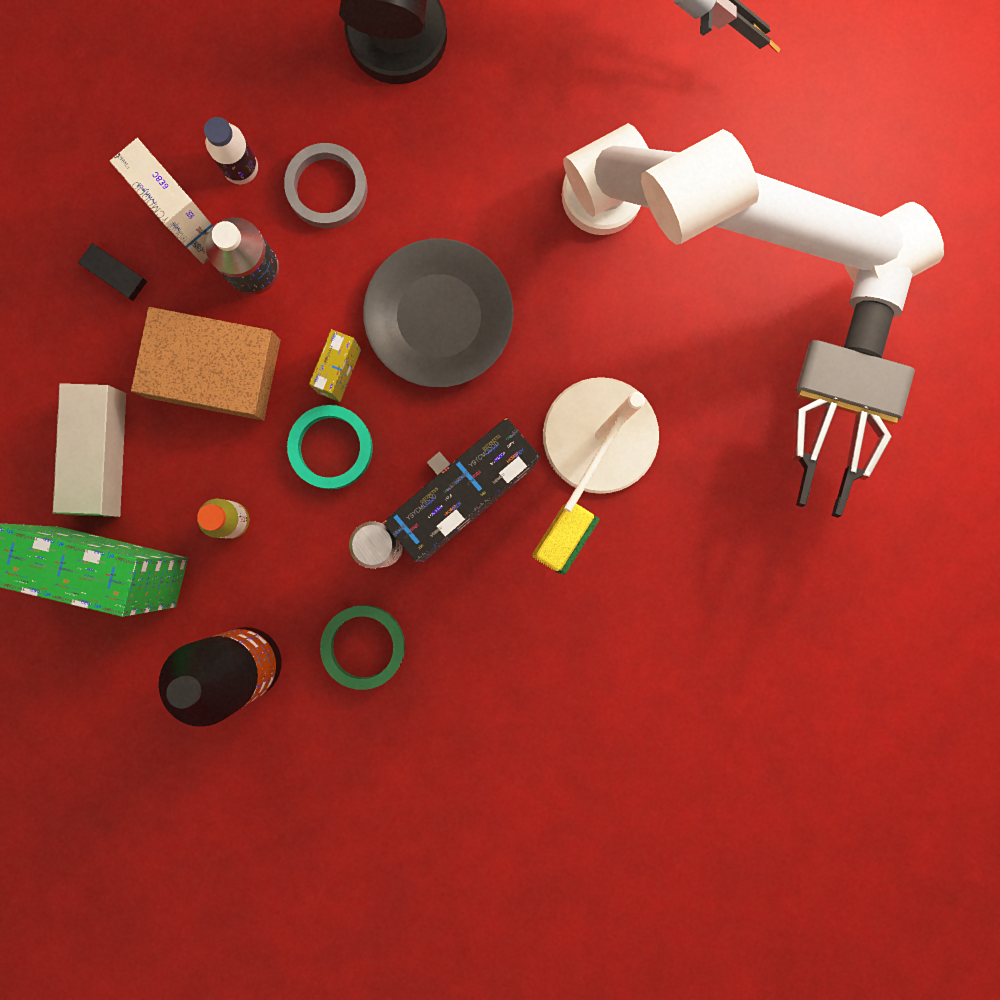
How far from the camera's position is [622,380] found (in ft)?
4.858

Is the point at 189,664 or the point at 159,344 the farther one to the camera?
the point at 159,344

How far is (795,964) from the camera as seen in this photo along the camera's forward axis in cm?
145.2

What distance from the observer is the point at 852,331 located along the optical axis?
132.0 cm

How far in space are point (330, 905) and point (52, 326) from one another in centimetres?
79.4

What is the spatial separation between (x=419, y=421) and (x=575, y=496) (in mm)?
362

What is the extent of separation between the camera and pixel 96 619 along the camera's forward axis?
4.782ft

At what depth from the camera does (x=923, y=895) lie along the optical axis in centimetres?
145.8

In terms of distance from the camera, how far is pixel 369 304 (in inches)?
57.39

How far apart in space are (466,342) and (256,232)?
28.6 cm

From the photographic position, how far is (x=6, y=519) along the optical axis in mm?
1461

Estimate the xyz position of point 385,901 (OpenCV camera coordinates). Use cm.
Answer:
(-14.0, 49.1, 144.8)

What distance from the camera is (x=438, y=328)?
1.476 metres

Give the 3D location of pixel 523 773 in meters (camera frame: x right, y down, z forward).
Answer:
(0.029, 0.337, 1.457)

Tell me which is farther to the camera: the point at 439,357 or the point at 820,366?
the point at 439,357

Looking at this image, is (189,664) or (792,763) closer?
(189,664)

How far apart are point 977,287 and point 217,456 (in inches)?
38.48

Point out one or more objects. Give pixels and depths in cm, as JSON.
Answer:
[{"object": "block", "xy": [112, 272], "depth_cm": 145.7}, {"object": "can", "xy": [374, 545], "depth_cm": 133.3}]
